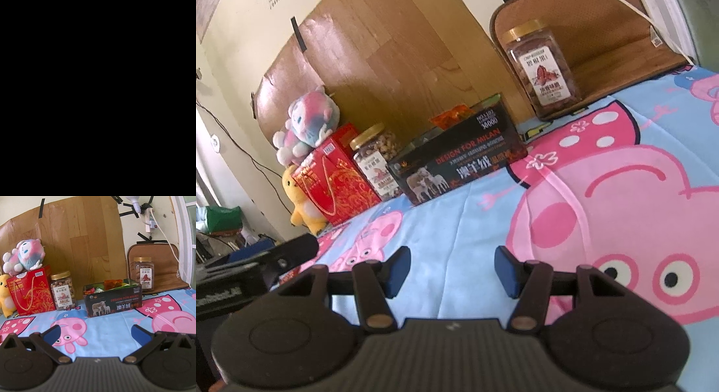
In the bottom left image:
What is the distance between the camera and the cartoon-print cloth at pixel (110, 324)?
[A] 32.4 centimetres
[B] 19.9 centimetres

A

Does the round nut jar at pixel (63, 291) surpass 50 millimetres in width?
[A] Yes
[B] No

A

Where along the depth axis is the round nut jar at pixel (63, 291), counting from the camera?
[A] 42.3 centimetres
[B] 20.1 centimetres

A

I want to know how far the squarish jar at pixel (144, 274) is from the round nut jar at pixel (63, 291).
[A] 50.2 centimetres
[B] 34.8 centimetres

B

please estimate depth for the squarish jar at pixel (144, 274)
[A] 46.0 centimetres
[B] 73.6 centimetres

A

